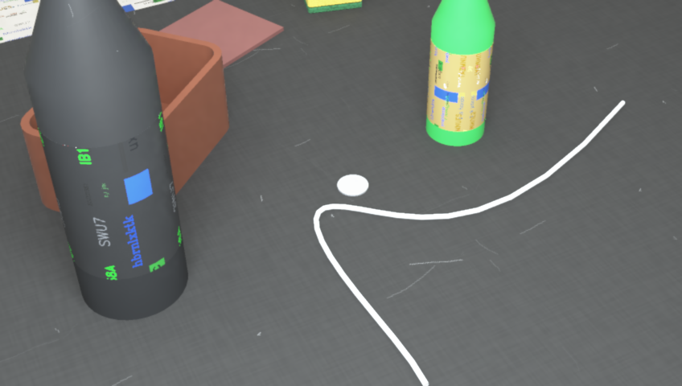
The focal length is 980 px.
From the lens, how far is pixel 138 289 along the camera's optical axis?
65.7 centimetres

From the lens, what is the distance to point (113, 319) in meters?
0.674

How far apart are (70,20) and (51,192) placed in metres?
0.241

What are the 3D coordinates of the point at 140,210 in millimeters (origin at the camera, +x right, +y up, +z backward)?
(-127, -11, -618)

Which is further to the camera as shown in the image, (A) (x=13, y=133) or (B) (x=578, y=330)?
(A) (x=13, y=133)

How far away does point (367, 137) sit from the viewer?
0.830 metres

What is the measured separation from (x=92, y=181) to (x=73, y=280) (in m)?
0.137

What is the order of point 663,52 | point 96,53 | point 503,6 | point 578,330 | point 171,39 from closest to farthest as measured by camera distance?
point 96,53, point 578,330, point 171,39, point 663,52, point 503,6

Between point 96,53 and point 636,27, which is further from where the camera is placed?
point 636,27

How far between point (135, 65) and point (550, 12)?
544 millimetres

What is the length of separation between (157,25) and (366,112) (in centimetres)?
25.6

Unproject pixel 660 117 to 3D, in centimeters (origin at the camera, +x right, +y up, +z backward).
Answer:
(27.7, 6.5, -84.7)

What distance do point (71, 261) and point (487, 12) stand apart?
36.7 centimetres

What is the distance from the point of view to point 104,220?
0.614 metres

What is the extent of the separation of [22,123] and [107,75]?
202mm

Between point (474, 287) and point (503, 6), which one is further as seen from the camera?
point (503, 6)

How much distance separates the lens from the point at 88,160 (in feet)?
1.912

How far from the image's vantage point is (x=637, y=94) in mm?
874

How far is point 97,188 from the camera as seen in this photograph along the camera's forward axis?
59.7 cm

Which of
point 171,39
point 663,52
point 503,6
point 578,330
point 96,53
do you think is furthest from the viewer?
point 503,6

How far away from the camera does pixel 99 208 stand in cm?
60.8

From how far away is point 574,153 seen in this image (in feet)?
2.642

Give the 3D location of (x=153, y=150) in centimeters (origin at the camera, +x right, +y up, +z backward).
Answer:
(-11.6, 2.6, -60.3)
